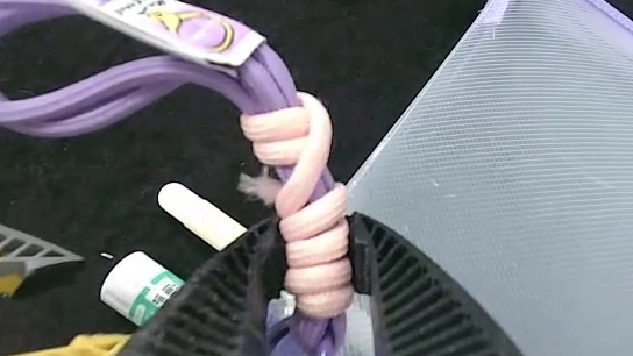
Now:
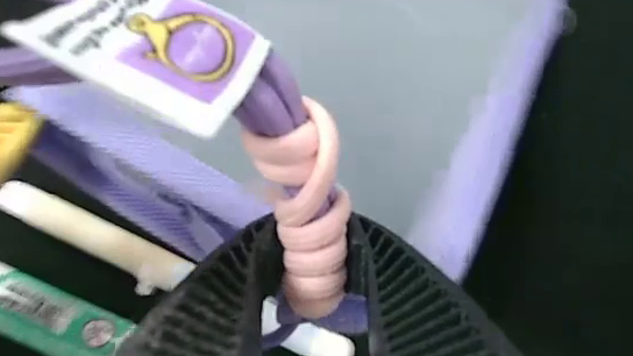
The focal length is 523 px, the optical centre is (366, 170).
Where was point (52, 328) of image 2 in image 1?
hidden
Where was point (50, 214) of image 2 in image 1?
[212, 223]
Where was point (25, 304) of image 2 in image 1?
hidden
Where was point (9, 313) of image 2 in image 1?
hidden
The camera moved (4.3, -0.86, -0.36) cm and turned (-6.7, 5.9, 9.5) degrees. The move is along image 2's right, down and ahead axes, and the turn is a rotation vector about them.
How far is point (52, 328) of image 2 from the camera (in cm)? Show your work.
In image 1: hidden, so can't triangulate
Depth ≈ 18.6 cm
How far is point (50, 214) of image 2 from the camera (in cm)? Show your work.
In image 1: (212, 223)
Lens distortion: small
Without the rotation = (212, 223) rotated by (6.7, -5.9, -9.5) degrees = (159, 193)
Parallax in x = 159 - 50 = 109 px
Pixels from centre = 159 - 366 = -207 px
Depth = (focal length · move right - pixels from centre · move ahead) / parallax = (523 · 4.3 - (-207) · (-0.36)) / 109 = (2248.9 - 74.52) / 109 = 2174.38 / 109 = 19.9 cm
